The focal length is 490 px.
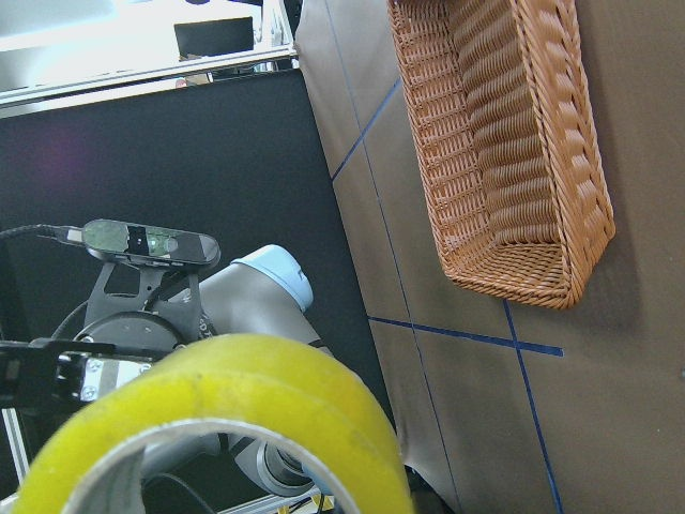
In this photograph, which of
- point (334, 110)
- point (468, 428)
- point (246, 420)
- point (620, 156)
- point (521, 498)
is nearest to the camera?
point (246, 420)

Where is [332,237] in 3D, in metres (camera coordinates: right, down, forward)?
(-0.032, -0.051, 1.389)

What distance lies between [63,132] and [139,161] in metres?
0.20

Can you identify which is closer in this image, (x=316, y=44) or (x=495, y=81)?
(x=495, y=81)

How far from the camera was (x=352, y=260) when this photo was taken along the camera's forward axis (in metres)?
1.39

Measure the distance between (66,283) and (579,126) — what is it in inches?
49.81

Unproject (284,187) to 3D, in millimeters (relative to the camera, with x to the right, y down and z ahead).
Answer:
(-166, -188, 1376)

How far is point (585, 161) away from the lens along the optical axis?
37.8 centimetres

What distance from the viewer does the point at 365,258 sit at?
1.24 m

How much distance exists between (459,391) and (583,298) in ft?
1.36

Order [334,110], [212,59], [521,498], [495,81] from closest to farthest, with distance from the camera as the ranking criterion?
[495,81], [521,498], [334,110], [212,59]

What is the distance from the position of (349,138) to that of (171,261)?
787 millimetres

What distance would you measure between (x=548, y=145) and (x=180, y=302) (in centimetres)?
29.4

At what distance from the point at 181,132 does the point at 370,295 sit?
67.3 cm

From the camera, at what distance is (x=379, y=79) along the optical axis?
832mm

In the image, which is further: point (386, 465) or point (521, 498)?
point (521, 498)

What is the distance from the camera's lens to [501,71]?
0.48m

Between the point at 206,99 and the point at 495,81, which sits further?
the point at 206,99

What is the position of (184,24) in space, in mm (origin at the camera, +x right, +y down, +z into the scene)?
(-647, -940, 2009)

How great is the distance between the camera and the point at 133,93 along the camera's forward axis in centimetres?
132.3

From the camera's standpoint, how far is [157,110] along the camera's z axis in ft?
4.37

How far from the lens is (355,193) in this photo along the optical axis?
1.17m

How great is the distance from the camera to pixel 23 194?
1.26 metres
